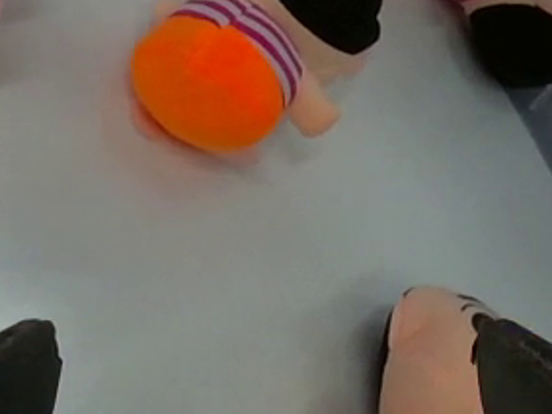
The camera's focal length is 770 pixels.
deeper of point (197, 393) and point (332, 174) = point (332, 174)
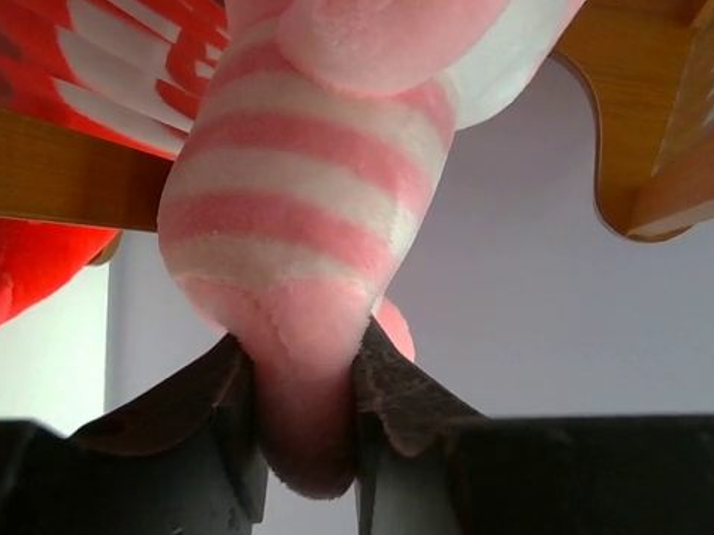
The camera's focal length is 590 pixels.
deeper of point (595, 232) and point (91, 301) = point (91, 301)
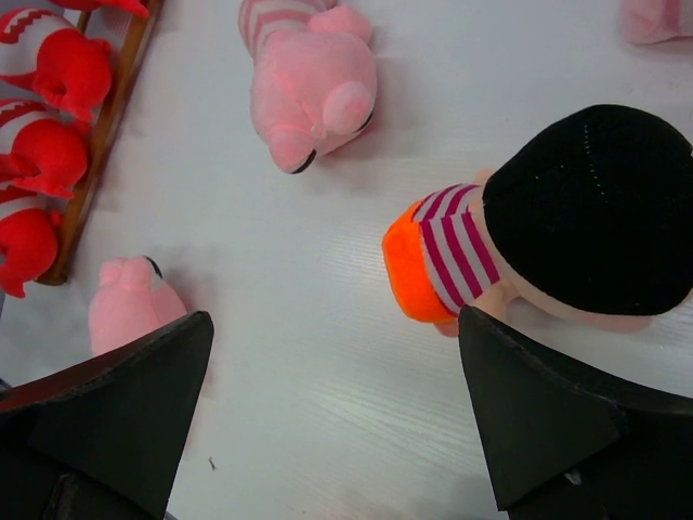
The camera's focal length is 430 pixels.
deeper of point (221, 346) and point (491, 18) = point (221, 346)
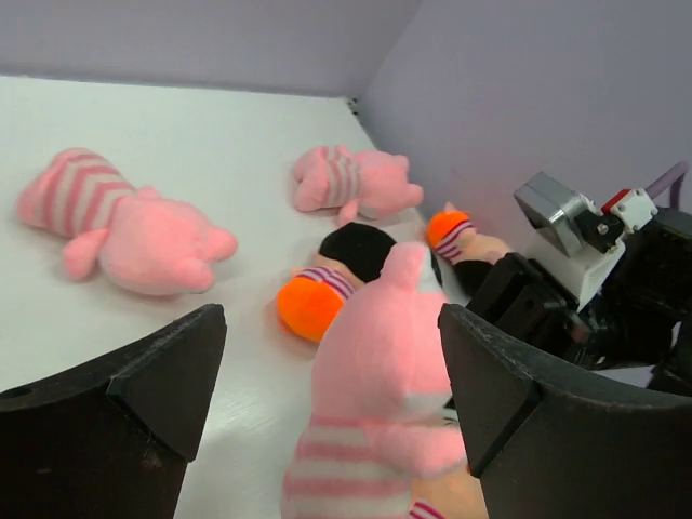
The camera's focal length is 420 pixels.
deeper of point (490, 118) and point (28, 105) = point (490, 118)
